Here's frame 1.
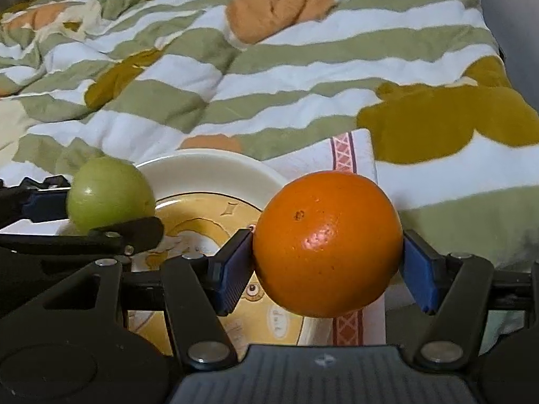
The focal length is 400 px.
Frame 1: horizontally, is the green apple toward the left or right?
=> left
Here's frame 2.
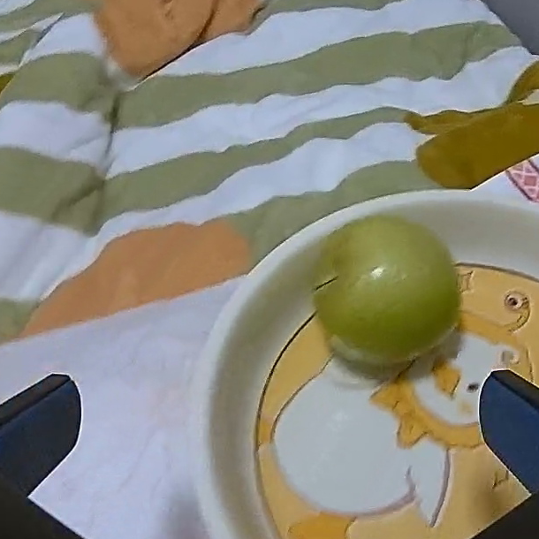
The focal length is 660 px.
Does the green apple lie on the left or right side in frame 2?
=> right
